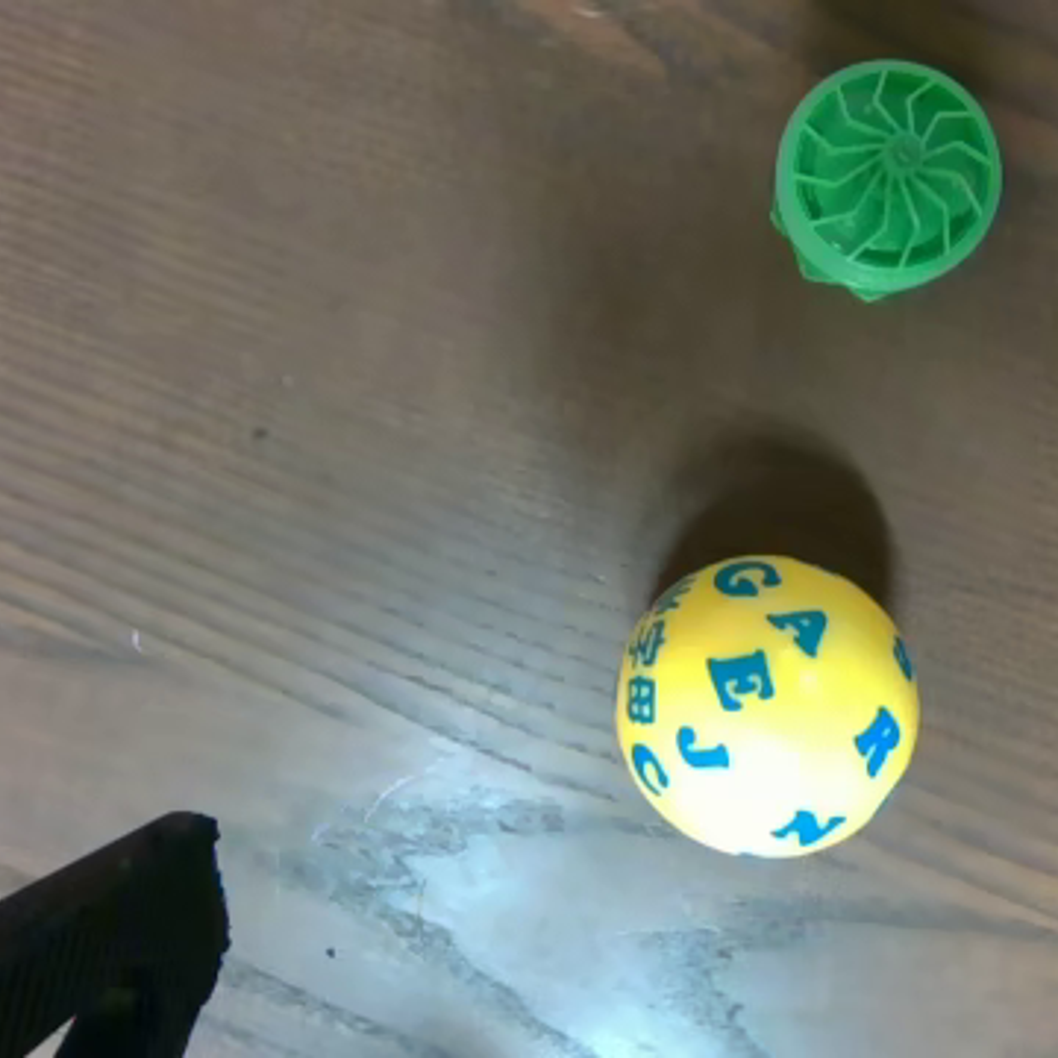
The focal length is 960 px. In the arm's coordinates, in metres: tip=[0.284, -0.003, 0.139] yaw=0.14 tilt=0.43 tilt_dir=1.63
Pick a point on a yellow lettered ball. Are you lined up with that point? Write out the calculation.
Yellow lettered ball: at (768, 706)
Spot straight below the gripper: (641, 684)
Gap right in the image: about 0.025 m
Gap up in the image: about -0.002 m
Image right, in the arm's axes = (cos(yaw), sin(yaw)) = (cos(0.14), sin(0.14)) = (0.990, 0.140)
Image up, in the arm's axes = (-sin(yaw), cos(yaw)) = (-0.140, 0.990)
Move = gap right * image right + gap up * image up = 0.025 * (0.990, 0.140) + (-0.002) * (-0.140, 0.990) = (0.025, 0.002) m
New position = tip + move = (0.284, -0.003) + (0.025, 0.002) = (0.309, -0.001) m
Length of the move = sqrt(0.025^2 + 0.002^2) = 0.025 m
Lined up (within 0.02 m)? 0.025 >= 0.02, so no
